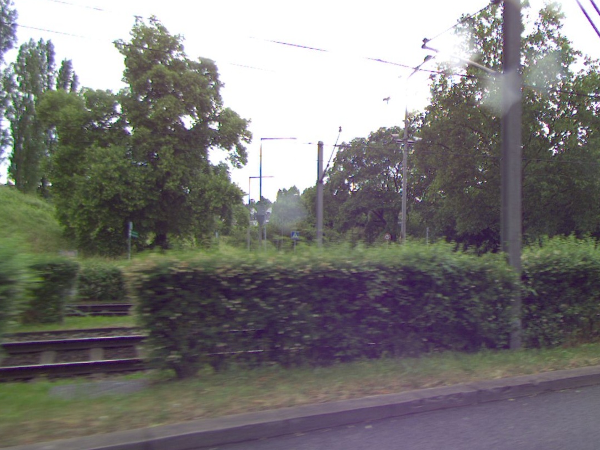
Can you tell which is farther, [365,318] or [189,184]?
[189,184]

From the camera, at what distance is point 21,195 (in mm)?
44202

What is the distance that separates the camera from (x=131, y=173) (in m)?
33.8

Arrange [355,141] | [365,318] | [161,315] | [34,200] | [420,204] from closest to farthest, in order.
1. [161,315]
2. [365,318]
3. [34,200]
4. [420,204]
5. [355,141]

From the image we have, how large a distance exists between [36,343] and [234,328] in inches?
162

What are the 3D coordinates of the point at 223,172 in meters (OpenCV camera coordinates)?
(-4.74, -3.19, 35.65)

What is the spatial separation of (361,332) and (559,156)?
90.1ft

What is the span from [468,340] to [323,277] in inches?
93.1

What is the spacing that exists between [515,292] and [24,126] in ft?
181

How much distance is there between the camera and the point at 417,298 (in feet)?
22.9

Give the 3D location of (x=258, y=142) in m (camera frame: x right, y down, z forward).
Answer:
(-3.55, -7.08, 49.81)

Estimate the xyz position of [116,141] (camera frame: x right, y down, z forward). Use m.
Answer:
(-11.28, -4.98, 36.01)

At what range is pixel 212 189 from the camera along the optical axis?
34837 mm

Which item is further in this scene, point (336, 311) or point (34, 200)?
point (34, 200)

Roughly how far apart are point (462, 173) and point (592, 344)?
30297 millimetres

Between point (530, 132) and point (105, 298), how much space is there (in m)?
26.2

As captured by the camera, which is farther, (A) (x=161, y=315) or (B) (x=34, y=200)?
(B) (x=34, y=200)

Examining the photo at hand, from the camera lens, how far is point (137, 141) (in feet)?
113

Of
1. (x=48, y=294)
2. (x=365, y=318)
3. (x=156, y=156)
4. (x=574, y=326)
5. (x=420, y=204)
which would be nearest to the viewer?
(x=365, y=318)

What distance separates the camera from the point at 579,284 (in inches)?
312

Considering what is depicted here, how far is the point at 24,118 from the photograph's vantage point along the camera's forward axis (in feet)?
186

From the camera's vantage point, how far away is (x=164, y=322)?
6.14 meters

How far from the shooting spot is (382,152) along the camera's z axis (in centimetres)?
5815
